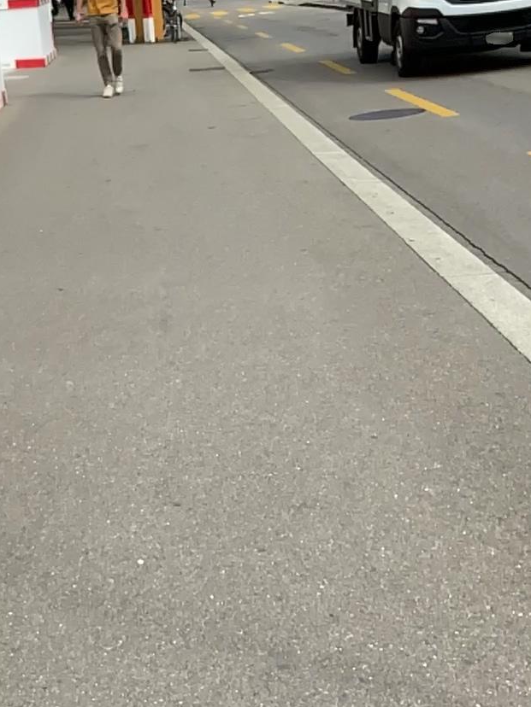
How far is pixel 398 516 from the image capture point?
3.44 metres

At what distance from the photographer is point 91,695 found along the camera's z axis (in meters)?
2.60

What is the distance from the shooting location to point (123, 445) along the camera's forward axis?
13.2ft

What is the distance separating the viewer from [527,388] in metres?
4.52

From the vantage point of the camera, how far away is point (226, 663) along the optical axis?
8.92ft

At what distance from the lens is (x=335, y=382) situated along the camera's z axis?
181 inches

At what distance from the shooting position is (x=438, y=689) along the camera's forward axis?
102 inches

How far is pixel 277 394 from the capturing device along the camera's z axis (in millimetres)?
4481
